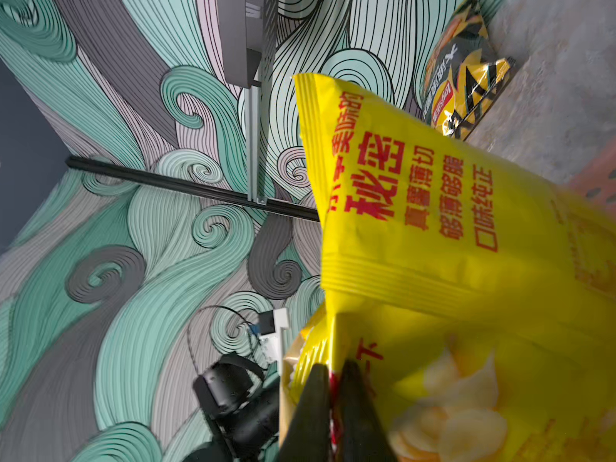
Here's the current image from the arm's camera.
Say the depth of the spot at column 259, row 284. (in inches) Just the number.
31.6
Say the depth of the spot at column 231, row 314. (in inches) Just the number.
29.7
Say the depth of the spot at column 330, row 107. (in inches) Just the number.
4.2
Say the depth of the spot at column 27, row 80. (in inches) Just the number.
26.5
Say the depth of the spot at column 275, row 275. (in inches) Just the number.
32.3
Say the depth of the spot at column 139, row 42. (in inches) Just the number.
21.4
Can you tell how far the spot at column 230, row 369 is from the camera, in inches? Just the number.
15.9
